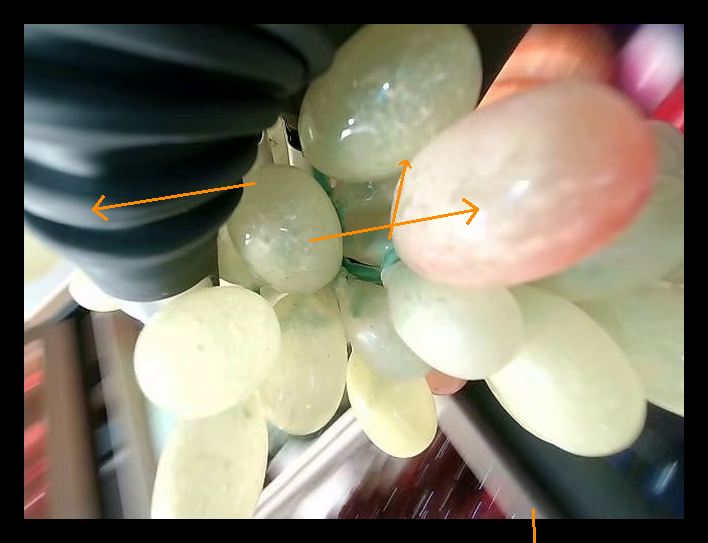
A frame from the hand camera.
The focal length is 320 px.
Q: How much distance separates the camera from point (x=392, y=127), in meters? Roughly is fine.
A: approx. 0.06 m
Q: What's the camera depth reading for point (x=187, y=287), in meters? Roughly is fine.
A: approx. 0.07 m
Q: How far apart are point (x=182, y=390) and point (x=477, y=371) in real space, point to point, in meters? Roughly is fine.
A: approx. 0.06 m
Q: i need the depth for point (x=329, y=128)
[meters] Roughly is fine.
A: approx. 0.07 m
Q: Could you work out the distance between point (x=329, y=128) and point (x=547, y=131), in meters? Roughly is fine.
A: approx. 0.04 m
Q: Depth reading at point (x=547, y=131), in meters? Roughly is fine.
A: approx. 0.04 m
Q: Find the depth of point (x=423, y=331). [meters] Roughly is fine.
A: approx. 0.07 m
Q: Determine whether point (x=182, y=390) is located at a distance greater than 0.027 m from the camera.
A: yes
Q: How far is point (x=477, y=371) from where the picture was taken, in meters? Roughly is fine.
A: approx. 0.07 m
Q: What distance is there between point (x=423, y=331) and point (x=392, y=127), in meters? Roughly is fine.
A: approx. 0.04 m
